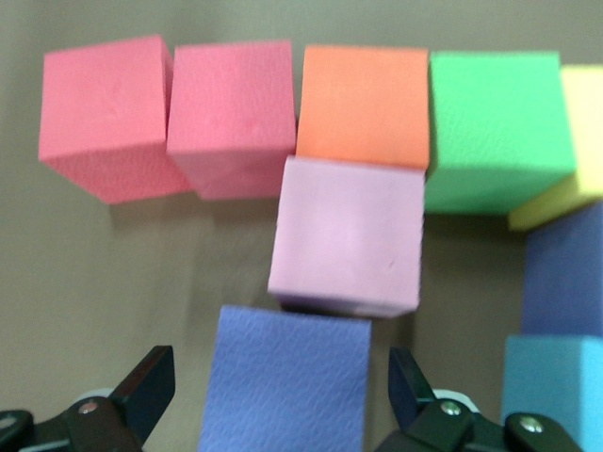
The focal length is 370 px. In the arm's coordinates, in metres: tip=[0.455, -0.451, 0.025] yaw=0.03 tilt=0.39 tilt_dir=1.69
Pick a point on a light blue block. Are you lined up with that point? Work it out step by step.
Light blue block: at (553, 372)
Where the gripper would land: (281, 368)
Offset right in the image ≈ 0.116 m
Offset up in the image ≈ -0.003 m
Image right, in the arm's axes = (cos(yaw), sin(yaw)) = (cos(0.03), sin(0.03)) = (1.000, 0.030)
Image up, in the arm's axes = (-sin(yaw), cos(yaw)) = (-0.030, 1.000)
Move = offset right · image right + offset up · image up = 0.116 · (1.000, 0.030) + (-0.003) · (-0.030, 1.000) = (0.116, 0.000) m
New position = tip + move = (0.455, -0.451) + (0.116, 0.000) = (0.571, -0.451) m
Distance to move = √(0.116² + 0.000²) = 0.116 m
Lined up (within 0.02 m)? 0.116 ≥ 0.02, so no
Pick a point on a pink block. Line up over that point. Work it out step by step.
Pink block: at (105, 93)
Where the gripper would land: (281, 368)
Offset right in the image ≈ -0.083 m
Offset up in the image ≈ 0.127 m
Image right, in the arm's axes = (cos(yaw), sin(yaw)) = (cos(0.03), sin(0.03)) = (1.000, 0.030)
Image up, in the arm's axes = (-sin(yaw), cos(yaw)) = (-0.030, 1.000)
Move = offset right · image right + offset up · image up = -0.083 · (1.000, 0.030) + 0.127 · (-0.030, 1.000) = (-0.087, 0.125) m
New position = tip + move = (0.455, -0.451) + (-0.087, 0.125) = (0.368, -0.326) m
Distance to move = √((-0.087)² + 0.125²) = 0.152 m
Lined up already (within 0.02 m)? 0.152 ≥ 0.02, so no
